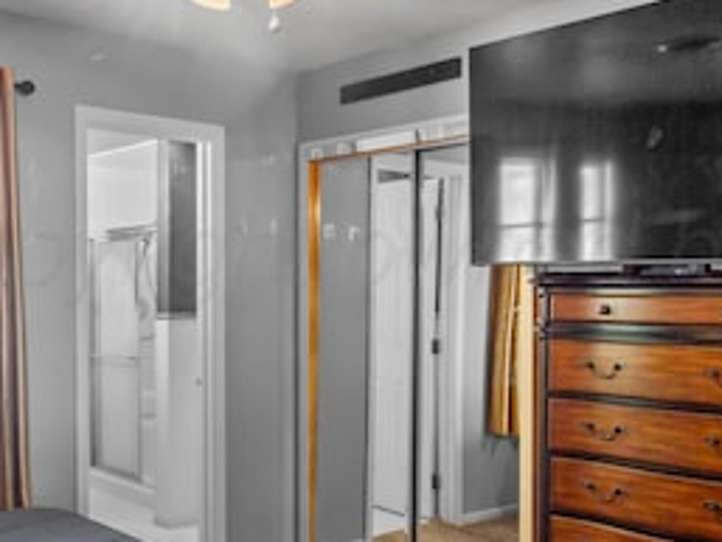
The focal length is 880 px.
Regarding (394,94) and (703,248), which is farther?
(394,94)

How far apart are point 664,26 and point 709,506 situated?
57.1 inches

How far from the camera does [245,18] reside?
336 centimetres

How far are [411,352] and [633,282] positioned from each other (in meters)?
1.24

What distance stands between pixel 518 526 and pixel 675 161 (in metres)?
1.47

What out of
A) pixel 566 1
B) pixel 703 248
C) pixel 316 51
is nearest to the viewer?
pixel 703 248

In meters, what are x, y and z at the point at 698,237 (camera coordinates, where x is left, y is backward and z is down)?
(-1.01, -2.74, -0.10)

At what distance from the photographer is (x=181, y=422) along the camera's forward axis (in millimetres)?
4167

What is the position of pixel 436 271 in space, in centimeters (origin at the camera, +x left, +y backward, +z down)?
(-31, -374, 0)

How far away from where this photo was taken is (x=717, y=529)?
2653 mm

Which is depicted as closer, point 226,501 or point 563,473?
point 563,473

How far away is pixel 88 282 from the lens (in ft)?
11.3

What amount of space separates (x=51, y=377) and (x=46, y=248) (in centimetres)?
50

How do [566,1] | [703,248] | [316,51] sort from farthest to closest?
1. [316,51]
2. [566,1]
3. [703,248]

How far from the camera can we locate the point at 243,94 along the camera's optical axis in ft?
13.1

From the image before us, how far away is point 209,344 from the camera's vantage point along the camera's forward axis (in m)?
3.86

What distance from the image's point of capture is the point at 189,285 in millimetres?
4063

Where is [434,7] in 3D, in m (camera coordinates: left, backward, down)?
(-0.26, -3.29, -0.99)

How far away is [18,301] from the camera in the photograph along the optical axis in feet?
10.2

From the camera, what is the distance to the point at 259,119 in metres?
4.05

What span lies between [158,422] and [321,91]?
179 cm

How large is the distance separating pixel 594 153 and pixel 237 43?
63.5 inches

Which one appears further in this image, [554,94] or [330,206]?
[330,206]
